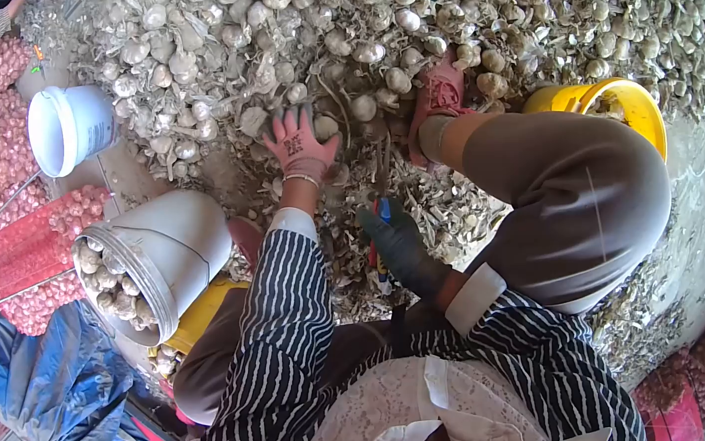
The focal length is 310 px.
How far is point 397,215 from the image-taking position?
16.66 inches

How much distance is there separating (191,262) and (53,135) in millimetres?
534

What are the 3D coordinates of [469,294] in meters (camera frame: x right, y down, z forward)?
(0.144, 0.091, 0.346)

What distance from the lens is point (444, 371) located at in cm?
26.6

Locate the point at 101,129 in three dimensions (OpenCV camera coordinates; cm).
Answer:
(-70.4, -24.3, 61.3)

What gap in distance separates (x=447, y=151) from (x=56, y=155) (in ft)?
3.045

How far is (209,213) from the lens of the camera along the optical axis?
28.28 inches

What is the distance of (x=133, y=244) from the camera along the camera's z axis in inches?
18.67

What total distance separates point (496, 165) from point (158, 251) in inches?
23.99

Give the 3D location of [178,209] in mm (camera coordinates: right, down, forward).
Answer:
(-394, -19, 614)

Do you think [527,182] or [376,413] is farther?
[527,182]

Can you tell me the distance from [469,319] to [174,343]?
0.624 metres

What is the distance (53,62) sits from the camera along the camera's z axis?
63.7 cm

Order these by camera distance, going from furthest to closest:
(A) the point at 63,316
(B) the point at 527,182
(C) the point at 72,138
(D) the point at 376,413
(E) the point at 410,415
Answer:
1. (A) the point at 63,316
2. (C) the point at 72,138
3. (B) the point at 527,182
4. (D) the point at 376,413
5. (E) the point at 410,415

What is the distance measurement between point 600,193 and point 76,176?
147.6 centimetres

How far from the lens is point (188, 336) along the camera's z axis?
2.025 ft

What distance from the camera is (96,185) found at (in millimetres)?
814

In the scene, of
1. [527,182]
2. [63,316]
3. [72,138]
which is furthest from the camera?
[63,316]

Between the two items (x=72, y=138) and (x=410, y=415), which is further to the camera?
(x=72, y=138)

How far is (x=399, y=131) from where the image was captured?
22.78 inches

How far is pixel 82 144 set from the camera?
560mm

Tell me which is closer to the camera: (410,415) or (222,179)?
(410,415)

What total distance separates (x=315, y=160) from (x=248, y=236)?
33.4 cm
